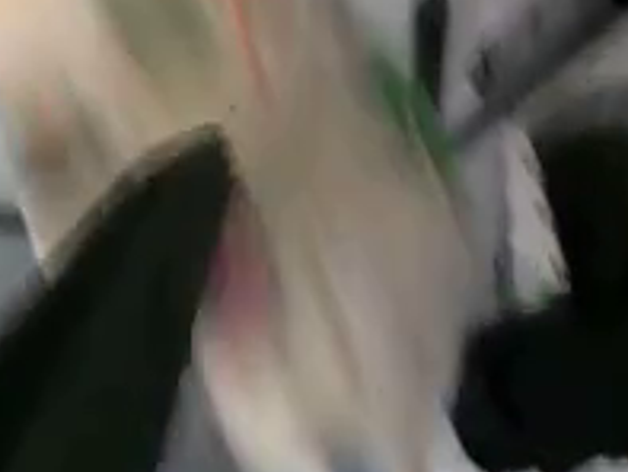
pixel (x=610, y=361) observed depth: 61 cm
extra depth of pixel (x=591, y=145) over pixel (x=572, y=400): 36 cm
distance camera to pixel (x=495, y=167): 68 cm
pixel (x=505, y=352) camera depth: 64 cm
